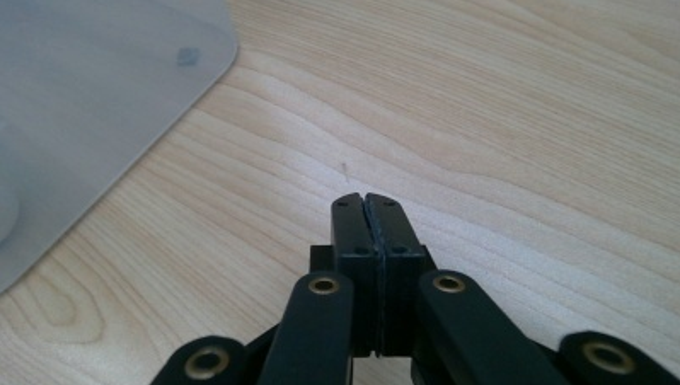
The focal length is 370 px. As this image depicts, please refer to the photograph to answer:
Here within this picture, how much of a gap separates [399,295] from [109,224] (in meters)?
0.124

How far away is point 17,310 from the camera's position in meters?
0.131

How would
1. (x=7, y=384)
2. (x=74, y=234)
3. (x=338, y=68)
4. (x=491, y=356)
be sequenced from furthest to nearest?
(x=338, y=68)
(x=74, y=234)
(x=7, y=384)
(x=491, y=356)

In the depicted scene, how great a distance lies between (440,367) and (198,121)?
14.6cm

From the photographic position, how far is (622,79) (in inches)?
6.57

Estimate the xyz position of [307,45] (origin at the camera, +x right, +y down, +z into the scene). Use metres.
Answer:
(-0.017, -0.075, 0.190)

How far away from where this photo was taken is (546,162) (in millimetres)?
149

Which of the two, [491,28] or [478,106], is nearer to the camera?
[478,106]

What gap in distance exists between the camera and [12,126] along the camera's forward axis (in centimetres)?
17.4

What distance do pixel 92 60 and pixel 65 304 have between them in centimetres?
13.1

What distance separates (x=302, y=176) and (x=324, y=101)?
4.1 centimetres

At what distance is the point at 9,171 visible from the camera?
0.161 metres

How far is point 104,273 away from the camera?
0.136 m

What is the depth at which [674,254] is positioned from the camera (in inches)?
5.03

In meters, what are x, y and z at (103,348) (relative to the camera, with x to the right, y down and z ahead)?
(-0.081, 0.053, 0.123)

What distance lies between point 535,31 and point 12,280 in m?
0.252

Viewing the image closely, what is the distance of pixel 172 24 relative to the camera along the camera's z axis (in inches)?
8.02

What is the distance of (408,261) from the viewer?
0.079 meters

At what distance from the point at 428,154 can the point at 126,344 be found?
0.432ft

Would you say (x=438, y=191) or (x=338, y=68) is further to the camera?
(x=338, y=68)

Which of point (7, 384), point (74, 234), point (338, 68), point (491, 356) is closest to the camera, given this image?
point (491, 356)

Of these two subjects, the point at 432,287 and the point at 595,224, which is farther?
the point at 595,224

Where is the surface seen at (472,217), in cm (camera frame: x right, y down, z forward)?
(4.9, 0.9, 13.8)
